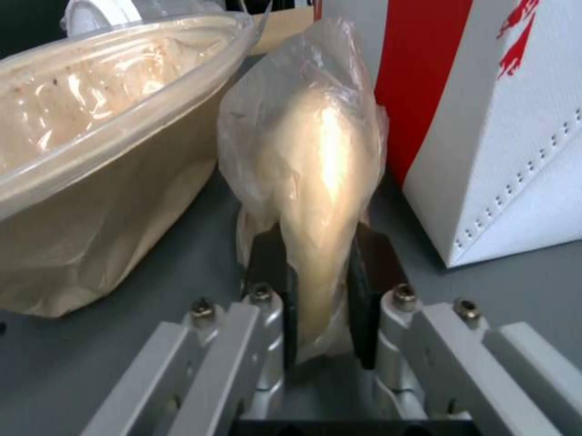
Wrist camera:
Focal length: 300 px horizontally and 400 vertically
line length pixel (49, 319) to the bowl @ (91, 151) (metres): 0.088
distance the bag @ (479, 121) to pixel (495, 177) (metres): 0.021
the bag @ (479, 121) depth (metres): 0.098
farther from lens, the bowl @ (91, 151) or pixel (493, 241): pixel (493, 241)
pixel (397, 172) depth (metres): 0.160
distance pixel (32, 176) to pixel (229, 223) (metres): 0.096
